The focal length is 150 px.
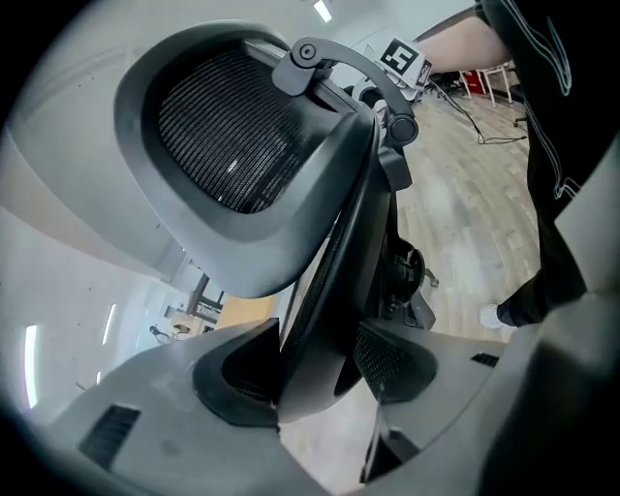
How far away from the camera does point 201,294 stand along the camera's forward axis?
1.18 m

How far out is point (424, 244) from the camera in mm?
939

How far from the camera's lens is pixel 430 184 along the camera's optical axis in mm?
1123

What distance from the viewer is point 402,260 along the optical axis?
1.054ft

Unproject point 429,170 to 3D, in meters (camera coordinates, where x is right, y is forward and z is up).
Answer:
(1.253, 1.198, 0.827)

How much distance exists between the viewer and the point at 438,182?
106.2cm

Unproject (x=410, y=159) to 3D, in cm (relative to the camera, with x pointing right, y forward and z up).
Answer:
(124.8, 148.3, 112.2)

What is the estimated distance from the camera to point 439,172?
1.09 meters

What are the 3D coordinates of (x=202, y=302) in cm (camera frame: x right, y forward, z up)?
(-102.9, 114.9, -52.3)

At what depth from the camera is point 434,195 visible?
104.6 centimetres

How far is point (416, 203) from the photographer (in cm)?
116.1

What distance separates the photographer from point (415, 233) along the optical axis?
103.8cm
